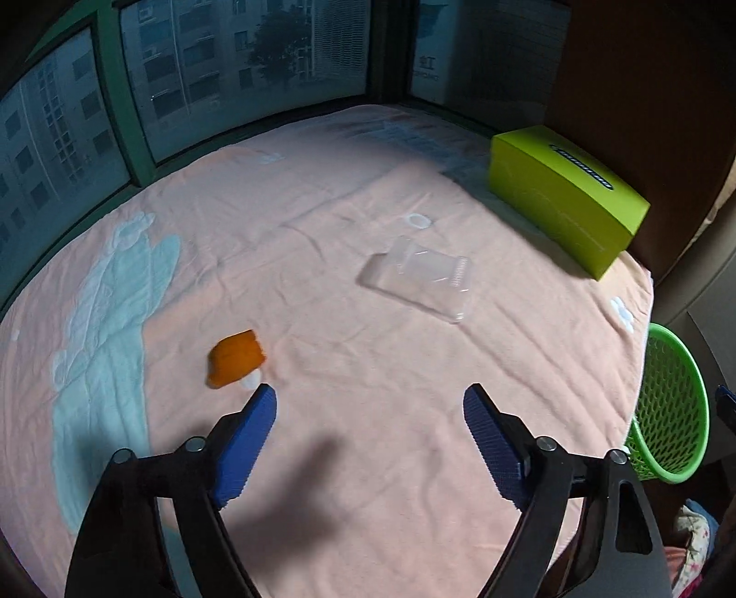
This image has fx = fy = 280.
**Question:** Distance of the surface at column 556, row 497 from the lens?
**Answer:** 0.05 m

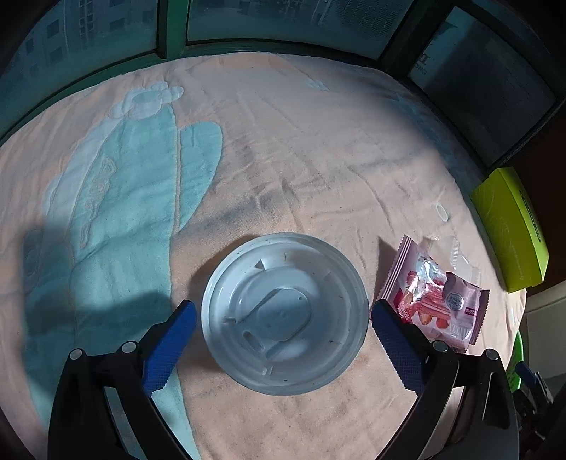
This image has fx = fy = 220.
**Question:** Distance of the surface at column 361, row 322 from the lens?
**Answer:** 0.11 m

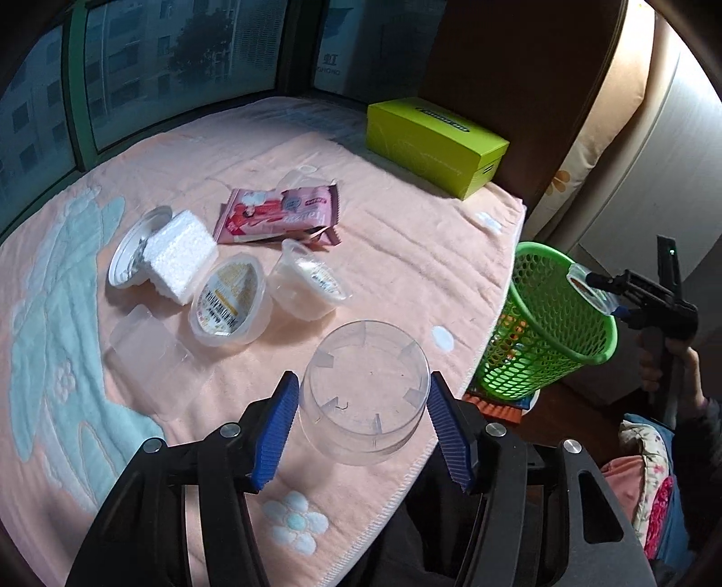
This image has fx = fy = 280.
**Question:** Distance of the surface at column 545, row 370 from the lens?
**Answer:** 0.37 m

